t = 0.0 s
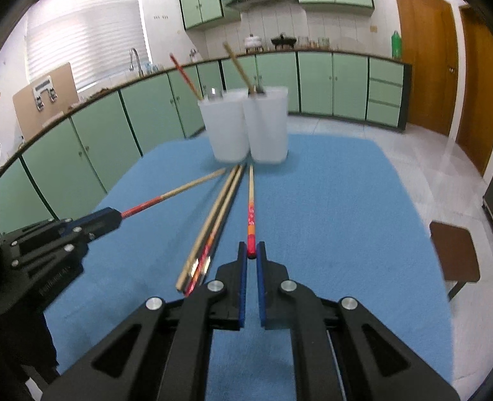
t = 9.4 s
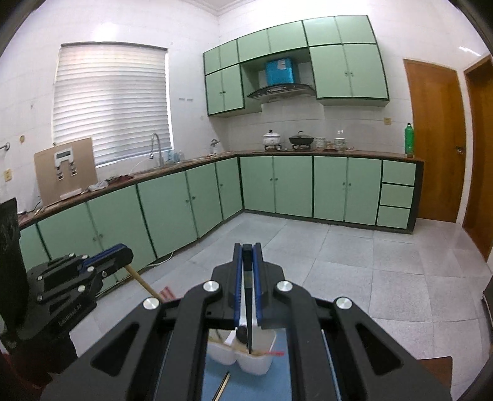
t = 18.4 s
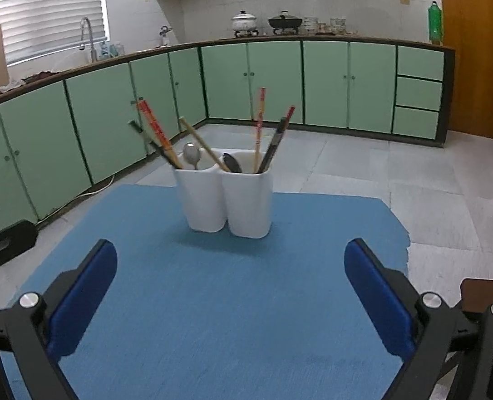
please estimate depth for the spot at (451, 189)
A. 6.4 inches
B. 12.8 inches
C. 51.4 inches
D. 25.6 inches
C
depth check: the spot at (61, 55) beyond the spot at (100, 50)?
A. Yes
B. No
B
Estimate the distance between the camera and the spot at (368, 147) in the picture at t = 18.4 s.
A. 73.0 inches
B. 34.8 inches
A
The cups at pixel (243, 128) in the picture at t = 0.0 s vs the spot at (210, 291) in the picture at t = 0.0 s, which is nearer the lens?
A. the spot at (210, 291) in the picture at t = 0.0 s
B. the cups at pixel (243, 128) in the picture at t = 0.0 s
A
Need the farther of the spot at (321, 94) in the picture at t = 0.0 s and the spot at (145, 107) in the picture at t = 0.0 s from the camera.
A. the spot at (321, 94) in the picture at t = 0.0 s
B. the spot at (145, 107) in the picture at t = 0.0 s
A
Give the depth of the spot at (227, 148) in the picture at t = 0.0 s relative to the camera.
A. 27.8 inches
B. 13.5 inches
B
